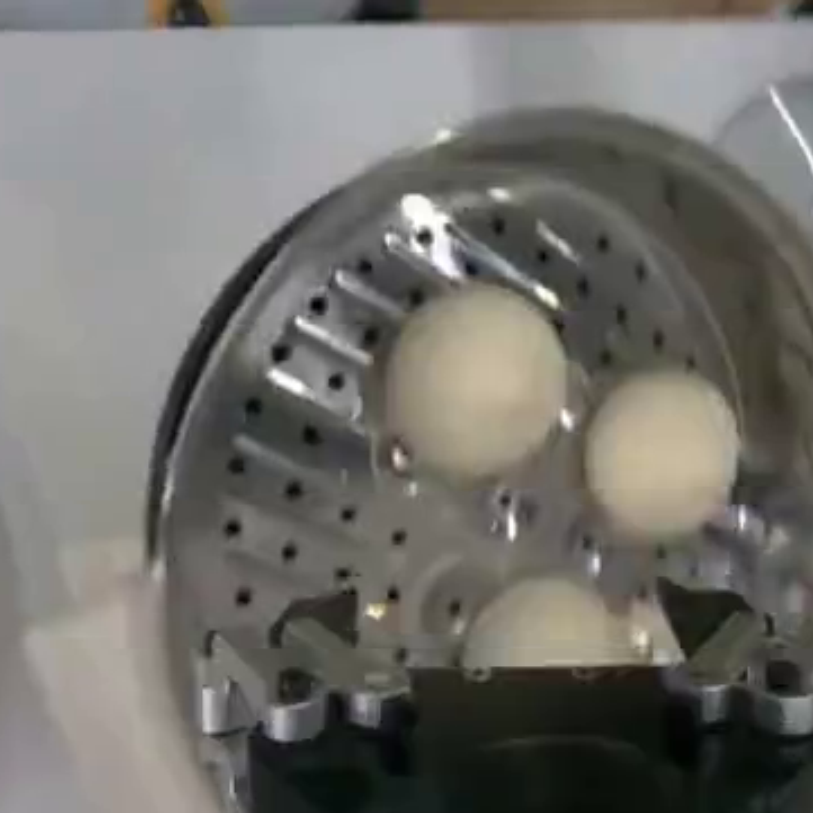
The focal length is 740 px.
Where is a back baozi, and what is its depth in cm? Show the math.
Location: (541, 627)
Endpoints: (476, 622), (627, 622)
Size in the image = 627 − 476 = 151 px
Real size ≈ 6.9 cm
Depth = focal length × real size ÷ size in the image = 740 × 6.9 ÷ 151 = 33.8 cm
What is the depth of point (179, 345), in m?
0.41
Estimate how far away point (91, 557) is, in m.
0.28
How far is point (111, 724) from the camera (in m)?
0.23
